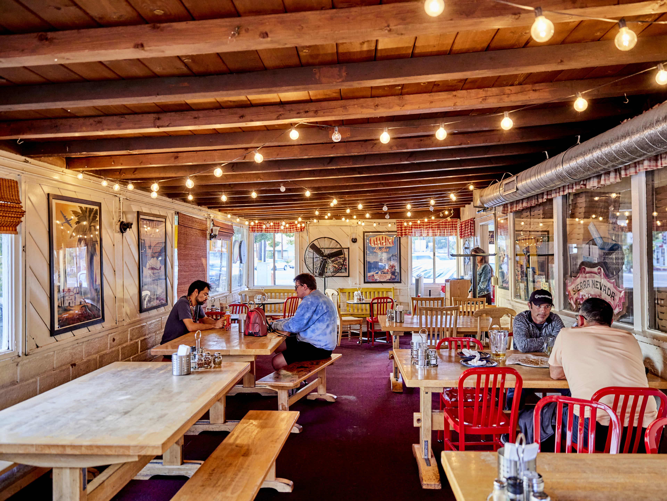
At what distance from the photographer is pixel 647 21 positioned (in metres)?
2.29

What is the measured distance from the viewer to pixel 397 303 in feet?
35.7

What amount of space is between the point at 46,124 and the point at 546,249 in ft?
18.8

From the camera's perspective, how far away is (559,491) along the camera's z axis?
1.60 metres

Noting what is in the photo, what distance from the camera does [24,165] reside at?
412cm

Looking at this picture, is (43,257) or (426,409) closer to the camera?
(426,409)

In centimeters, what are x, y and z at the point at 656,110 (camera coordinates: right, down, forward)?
(210, -91, 274)

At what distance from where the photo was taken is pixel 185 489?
2.21m

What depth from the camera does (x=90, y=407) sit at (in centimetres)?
240

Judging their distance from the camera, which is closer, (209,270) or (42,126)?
(42,126)

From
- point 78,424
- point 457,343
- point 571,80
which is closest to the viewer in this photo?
point 78,424

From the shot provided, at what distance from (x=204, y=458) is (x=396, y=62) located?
3.45 m

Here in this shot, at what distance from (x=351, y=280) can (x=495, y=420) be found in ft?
27.7

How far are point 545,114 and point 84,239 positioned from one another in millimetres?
5067

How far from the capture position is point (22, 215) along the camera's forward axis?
3893 millimetres

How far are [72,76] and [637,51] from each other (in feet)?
11.9

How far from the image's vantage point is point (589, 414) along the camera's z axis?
91.0 inches

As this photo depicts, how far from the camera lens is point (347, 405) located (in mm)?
4883

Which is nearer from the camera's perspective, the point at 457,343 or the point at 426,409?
the point at 426,409

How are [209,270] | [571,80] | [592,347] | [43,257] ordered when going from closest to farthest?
1. [592,347]
2. [571,80]
3. [43,257]
4. [209,270]

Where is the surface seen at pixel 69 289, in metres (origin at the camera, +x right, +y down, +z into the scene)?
(-2.91, 0.43, 4.64)

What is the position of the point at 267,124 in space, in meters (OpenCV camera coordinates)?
(-0.61, -1.17, 3.90)

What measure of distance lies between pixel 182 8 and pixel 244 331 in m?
3.48
